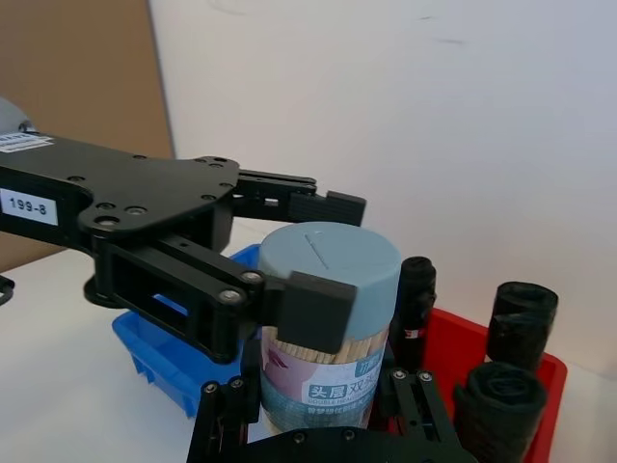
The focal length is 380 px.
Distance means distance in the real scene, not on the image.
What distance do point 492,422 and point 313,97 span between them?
469 millimetres

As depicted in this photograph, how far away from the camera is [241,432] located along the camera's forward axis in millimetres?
125

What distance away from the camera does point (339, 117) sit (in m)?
0.55

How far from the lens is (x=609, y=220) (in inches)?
15.11

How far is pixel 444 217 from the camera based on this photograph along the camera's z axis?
0.50m

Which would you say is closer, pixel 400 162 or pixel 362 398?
pixel 362 398

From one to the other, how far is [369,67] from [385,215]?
20.4cm

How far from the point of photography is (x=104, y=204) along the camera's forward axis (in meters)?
0.11

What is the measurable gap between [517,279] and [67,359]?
0.57 metres

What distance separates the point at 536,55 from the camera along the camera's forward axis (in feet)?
1.22

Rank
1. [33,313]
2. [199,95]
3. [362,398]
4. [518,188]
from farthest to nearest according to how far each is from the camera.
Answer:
[199,95] > [33,313] > [518,188] > [362,398]

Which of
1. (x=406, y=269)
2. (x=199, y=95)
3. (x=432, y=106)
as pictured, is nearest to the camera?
(x=406, y=269)

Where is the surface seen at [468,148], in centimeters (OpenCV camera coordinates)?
(19.1, -9.9, 44.8)

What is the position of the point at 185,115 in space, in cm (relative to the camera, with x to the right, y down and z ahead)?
(-24.8, -23.8, 77.2)

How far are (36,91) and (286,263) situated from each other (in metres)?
0.72

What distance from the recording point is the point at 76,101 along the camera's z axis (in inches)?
26.46

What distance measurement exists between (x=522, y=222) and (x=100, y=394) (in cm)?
52.7

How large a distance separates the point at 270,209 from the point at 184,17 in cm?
64.5

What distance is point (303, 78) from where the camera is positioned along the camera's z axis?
0.56m

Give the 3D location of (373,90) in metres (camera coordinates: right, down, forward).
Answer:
(0.087, -0.186, 0.497)

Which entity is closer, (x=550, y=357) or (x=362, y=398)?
(x=362, y=398)

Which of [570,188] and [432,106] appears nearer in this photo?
[570,188]

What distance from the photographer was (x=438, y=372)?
17.67 inches
